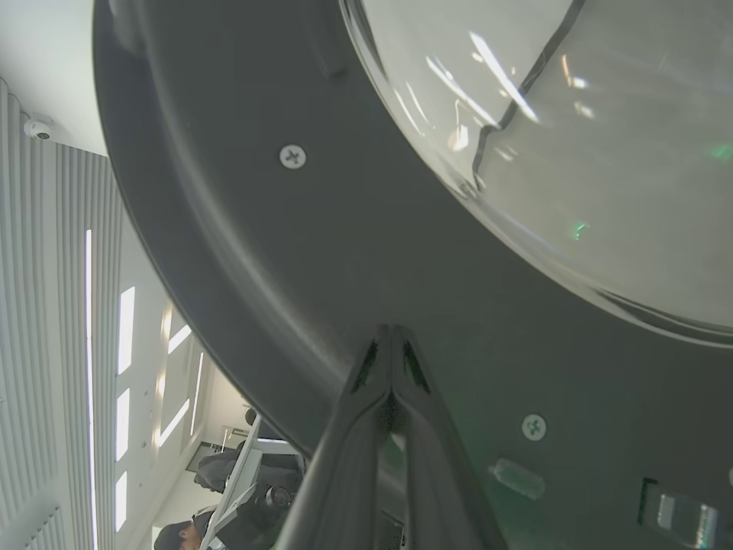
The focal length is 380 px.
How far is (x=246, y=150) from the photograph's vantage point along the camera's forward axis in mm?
106

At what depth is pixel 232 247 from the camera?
4.01 inches

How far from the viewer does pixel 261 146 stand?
0.106 meters

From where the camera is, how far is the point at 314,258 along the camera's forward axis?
4.06 inches

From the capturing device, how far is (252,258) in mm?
101

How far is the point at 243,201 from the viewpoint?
10.3cm

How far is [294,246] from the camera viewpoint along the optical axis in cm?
10.2

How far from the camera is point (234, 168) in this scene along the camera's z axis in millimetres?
105
